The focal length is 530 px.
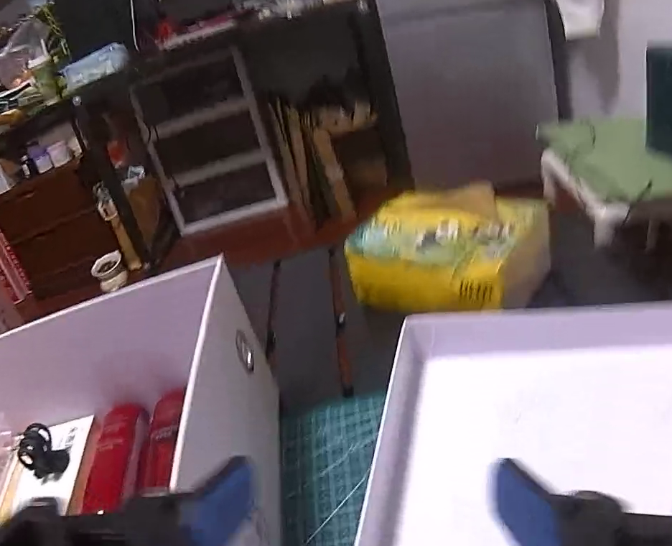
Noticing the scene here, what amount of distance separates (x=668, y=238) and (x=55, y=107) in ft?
6.234

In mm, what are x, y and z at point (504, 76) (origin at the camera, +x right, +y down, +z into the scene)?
(485, -597, 1462)

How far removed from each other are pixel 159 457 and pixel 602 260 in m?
0.366

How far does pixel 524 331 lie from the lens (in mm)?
322

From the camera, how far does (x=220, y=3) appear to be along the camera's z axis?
1.701 metres

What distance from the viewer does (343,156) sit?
5.765ft

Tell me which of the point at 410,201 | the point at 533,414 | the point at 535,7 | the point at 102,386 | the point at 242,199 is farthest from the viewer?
the point at 242,199

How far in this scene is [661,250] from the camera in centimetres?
115.4

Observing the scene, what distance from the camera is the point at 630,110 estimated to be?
120.8 centimetres

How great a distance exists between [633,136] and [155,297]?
3.512 feet

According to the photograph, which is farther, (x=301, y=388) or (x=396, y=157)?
(x=396, y=157)

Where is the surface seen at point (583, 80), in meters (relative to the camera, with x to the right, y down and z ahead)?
(0.723, -0.600, 1.413)

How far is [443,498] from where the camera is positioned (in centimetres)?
25.8

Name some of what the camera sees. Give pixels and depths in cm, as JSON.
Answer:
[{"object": "shallow white lid", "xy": [579, 417], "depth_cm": 27.7}]

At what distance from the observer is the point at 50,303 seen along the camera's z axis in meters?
1.896

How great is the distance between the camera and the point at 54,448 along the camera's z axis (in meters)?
0.344

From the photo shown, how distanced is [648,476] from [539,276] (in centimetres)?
19.2
